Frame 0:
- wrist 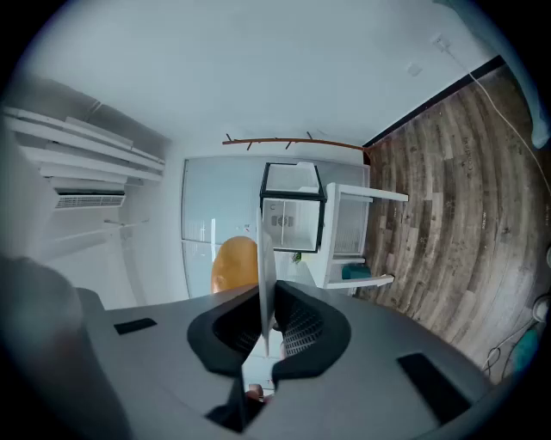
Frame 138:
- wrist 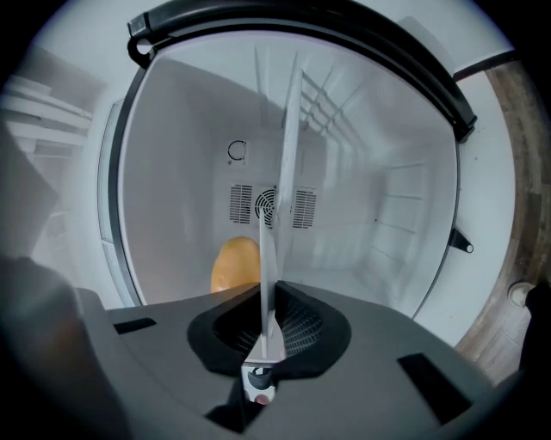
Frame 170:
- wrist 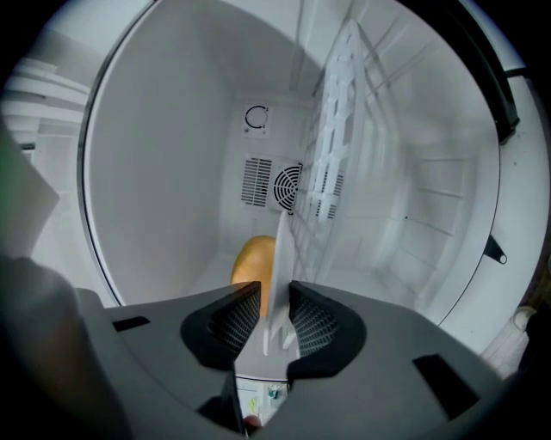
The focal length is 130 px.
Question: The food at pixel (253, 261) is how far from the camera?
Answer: The food at pixel (253, 261) sits about 13 centimeters away.

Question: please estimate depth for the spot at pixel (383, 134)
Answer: It's 20 centimeters away.

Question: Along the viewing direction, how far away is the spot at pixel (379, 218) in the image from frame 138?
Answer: 25 centimeters from the camera.

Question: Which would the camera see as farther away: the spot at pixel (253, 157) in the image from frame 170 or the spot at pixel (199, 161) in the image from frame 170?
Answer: The spot at pixel (253, 157) in the image from frame 170 is the farther one.

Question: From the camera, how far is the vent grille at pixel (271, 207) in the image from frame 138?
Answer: It's about 28 centimeters away.

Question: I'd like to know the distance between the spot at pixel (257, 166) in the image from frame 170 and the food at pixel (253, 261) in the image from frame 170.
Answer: Around 17 centimeters.

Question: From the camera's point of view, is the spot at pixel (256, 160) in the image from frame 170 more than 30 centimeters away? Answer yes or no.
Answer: no

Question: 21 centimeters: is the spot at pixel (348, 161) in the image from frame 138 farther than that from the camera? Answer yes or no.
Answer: yes

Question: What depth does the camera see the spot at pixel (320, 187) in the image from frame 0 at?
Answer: Estimated at 90 centimeters.

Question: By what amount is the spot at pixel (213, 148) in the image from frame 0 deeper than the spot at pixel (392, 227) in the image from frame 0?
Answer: Close to 38 centimeters.

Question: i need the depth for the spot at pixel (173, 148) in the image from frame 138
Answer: I'd estimate 13 centimeters.

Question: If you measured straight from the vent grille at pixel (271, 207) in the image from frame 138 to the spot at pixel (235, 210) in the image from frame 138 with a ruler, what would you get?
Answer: I get 8 centimeters.

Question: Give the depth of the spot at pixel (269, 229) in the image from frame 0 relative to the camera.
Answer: Roughly 116 centimeters from the viewpoint.

